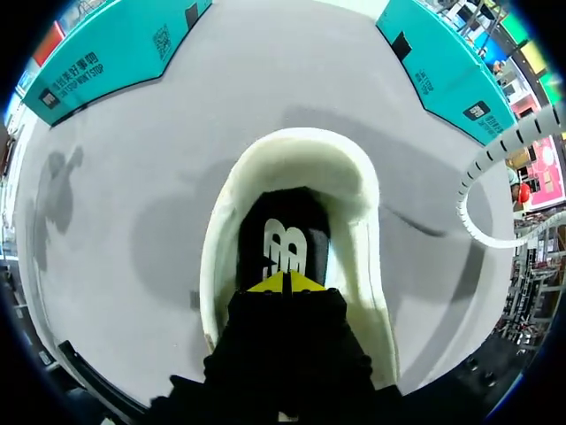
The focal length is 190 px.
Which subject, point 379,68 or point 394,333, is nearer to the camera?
point 394,333

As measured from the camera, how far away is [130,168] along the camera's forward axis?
0.144 meters

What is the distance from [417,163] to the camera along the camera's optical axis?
19.8 cm

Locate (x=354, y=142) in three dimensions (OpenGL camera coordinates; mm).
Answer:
(72, 66, -185)

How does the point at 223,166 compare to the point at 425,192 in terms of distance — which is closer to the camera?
the point at 223,166

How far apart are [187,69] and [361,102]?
0.745 feet

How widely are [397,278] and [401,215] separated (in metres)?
0.071

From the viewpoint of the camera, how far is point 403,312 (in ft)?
0.542

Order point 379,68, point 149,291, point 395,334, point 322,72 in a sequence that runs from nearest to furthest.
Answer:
point 149,291, point 395,334, point 322,72, point 379,68

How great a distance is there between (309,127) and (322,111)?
0.096ft

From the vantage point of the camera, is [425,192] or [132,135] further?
[425,192]

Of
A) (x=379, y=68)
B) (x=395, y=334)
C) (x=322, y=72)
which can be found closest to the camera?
(x=395, y=334)

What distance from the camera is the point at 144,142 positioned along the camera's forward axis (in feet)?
0.493

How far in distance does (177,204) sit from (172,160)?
0.143 ft

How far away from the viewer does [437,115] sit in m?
0.228

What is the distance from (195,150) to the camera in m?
0.158

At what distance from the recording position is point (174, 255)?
0.141 m

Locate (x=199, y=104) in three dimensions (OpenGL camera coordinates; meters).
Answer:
(-0.094, 0.108, -0.166)

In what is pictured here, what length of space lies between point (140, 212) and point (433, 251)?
34.0cm

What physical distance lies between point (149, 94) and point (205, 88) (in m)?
0.083

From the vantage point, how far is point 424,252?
18.0 cm

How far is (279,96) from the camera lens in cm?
18.0

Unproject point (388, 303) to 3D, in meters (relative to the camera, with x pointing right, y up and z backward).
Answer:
(0.113, -0.110, -0.165)
